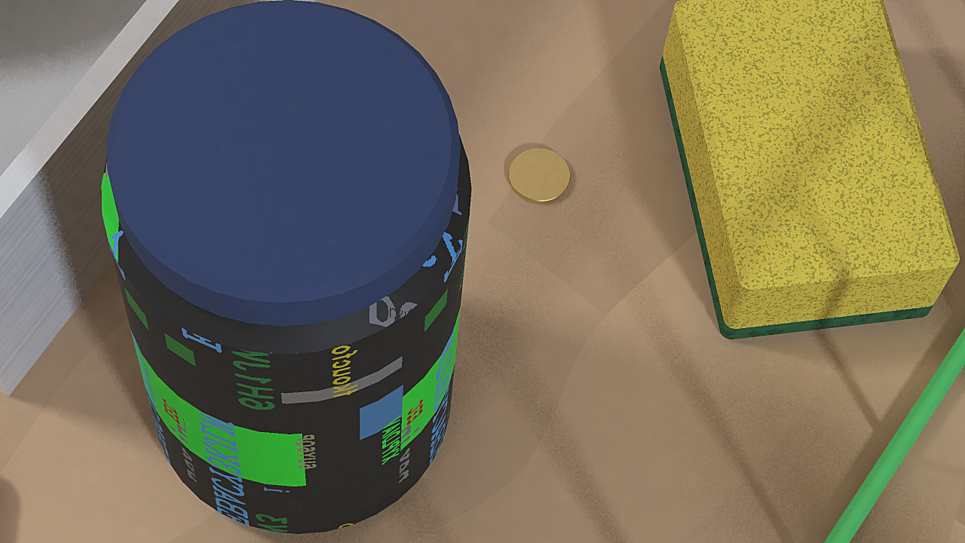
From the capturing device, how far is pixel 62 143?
0.48 meters

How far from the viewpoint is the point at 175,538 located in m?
0.51

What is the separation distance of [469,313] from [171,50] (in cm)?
15.6

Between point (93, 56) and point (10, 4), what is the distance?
32 mm

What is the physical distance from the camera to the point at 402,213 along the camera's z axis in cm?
40.0

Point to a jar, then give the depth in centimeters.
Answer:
(291, 259), 39.4 centimeters

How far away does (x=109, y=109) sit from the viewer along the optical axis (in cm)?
49.3

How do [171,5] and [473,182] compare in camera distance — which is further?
[473,182]

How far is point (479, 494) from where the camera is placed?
52.0 cm

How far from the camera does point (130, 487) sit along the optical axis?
0.52 meters

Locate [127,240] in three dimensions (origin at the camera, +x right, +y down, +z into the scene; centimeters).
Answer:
(-7.6, -0.7, 41.2)

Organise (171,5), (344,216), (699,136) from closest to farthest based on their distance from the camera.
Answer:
(344,216)
(171,5)
(699,136)

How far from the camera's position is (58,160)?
1.576 feet

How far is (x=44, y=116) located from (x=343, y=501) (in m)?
0.16

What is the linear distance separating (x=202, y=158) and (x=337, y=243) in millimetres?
35

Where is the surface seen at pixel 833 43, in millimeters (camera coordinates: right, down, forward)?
(101, -66, 553)

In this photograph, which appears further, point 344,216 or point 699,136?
point 699,136

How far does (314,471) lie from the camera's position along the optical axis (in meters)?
0.47
